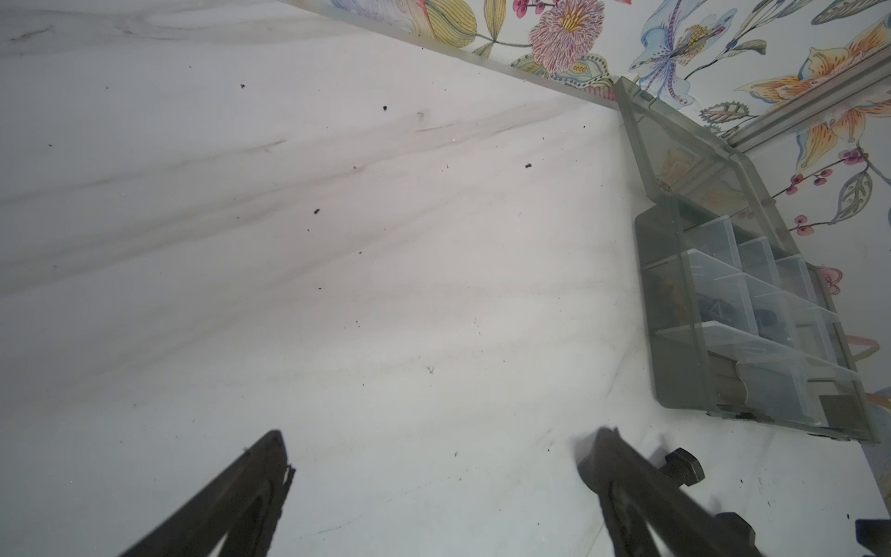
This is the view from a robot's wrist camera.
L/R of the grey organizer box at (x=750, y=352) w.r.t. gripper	right
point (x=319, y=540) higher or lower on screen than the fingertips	lower
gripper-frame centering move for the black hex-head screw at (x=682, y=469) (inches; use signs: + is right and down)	7.6, 6.2
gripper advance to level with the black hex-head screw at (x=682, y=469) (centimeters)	9.3
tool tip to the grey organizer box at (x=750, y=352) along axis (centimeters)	18.2
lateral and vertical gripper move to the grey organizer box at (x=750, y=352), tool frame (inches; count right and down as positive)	12.2, 4.8
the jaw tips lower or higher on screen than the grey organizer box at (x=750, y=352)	lower
